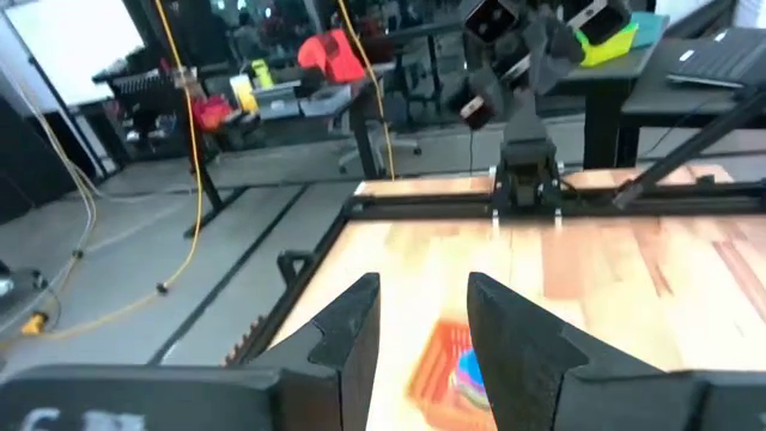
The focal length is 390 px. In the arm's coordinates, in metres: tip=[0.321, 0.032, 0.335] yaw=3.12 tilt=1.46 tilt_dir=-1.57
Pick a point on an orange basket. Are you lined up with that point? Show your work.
Orange basket: pixel (450, 413)
Spot straight below the gripper: below the image
Offset right in the image ~ 0.004 m
Offset up in the image ~ 0.162 m
Image right, in the arm's axes = (cos(yaw), sin(yaw)) = (cos(3.12), sin(3.12)) = (-1.000, 0.022)
Image up, in the arm's axes = (-sin(yaw), cos(yaw)) = (-0.022, -1.000)
Move = offset right * image right + offset up * image up = 0.004 * (-1.000, 0.022) + 0.162 * (-0.022, -1.000) = (-0.008, -0.162) m
Target = tip + move = (0.321, 0.032) + (-0.008, -0.162) = (0.313, -0.130) m
Distance to move = sqrt((-0.008)**2 + (-0.162)**2) = 0.162 m
Lined up (within 0.02 m)? 0.162 >= 0.02, so no
